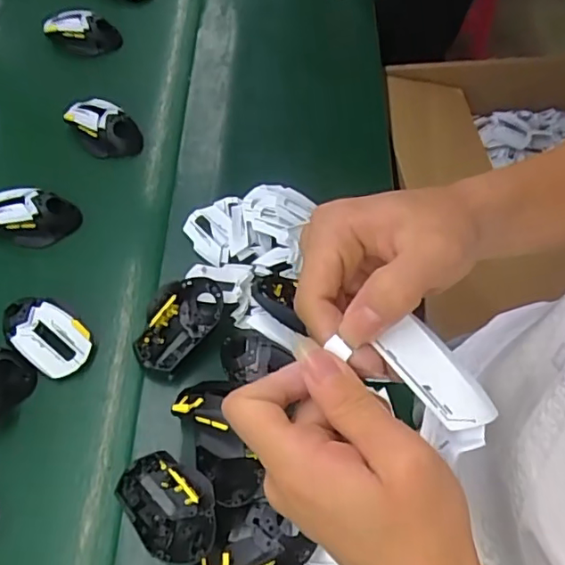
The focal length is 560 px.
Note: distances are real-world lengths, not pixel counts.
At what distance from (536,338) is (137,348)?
40.4 centimetres

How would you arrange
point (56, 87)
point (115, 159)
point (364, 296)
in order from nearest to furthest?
point (364, 296) < point (115, 159) < point (56, 87)

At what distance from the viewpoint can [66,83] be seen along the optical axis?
103.8cm

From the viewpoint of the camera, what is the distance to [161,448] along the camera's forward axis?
56.3cm

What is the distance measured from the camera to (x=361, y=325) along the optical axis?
0.241 meters

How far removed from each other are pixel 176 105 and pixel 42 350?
436mm

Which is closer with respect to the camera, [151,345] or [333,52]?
[151,345]

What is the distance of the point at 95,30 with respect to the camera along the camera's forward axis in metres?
0.865

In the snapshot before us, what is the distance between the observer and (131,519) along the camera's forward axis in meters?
0.515

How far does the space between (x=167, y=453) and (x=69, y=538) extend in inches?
4.73

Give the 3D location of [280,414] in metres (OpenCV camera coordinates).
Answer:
(-0.001, 0.055, 0.231)

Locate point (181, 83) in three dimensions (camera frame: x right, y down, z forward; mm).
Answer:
(-158, -311, 870)

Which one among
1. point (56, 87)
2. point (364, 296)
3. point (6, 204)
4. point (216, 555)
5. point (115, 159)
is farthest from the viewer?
point (56, 87)

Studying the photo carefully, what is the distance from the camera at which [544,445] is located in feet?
1.036

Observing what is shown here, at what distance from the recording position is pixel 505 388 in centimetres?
37.5

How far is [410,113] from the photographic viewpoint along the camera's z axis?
3.258 feet

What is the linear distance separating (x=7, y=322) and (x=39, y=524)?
21.4 cm

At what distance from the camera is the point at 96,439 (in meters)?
0.574

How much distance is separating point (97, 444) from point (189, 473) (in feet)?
0.355

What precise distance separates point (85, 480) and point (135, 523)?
7.7cm

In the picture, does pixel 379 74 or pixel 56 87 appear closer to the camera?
pixel 379 74

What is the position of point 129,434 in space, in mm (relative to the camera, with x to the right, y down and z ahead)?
(-159, 158, 580)

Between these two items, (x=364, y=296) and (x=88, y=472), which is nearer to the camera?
(x=364, y=296)
